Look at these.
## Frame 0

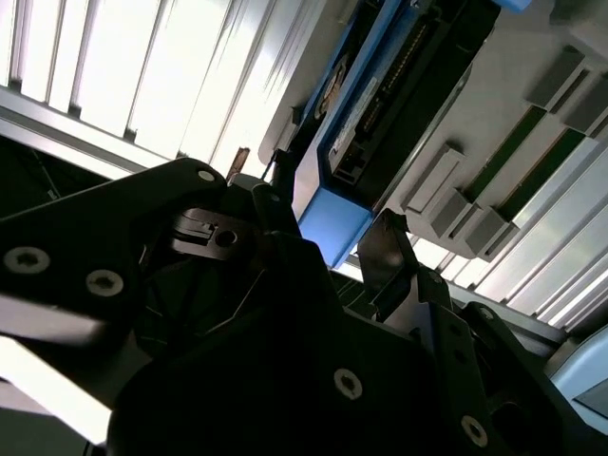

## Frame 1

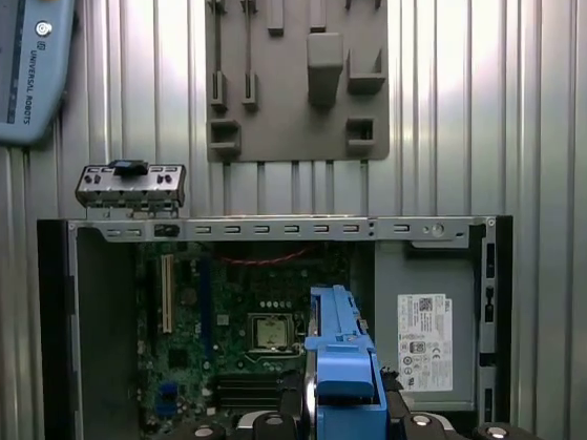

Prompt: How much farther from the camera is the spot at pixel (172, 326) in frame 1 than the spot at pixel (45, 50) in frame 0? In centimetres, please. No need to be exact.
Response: 22 centimeters

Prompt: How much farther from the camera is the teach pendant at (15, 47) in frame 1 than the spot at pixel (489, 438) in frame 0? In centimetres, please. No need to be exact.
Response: 40 centimeters

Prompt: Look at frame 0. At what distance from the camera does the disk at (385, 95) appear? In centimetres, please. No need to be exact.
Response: 11 centimeters

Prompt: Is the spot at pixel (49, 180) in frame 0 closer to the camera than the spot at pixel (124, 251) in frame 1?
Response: nope

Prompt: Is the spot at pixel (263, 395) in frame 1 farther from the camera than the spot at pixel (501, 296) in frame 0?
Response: yep

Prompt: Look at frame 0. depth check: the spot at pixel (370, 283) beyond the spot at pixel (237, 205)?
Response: yep

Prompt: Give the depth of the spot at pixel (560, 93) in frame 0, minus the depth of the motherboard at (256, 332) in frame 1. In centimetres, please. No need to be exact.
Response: -23 centimeters

